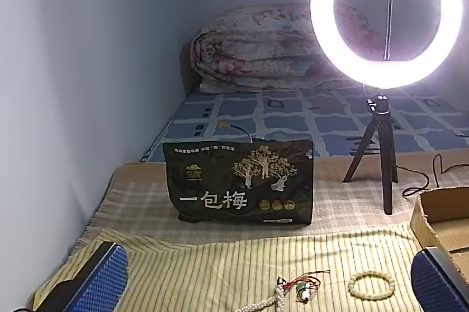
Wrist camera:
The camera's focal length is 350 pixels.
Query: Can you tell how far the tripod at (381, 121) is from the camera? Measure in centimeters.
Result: 57.8 cm or so.
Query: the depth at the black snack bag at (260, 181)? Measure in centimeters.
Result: Close to 54.5 cm.
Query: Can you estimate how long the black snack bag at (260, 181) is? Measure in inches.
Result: It's 9.3 in long.
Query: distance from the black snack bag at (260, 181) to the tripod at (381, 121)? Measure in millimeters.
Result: roughly 236 mm
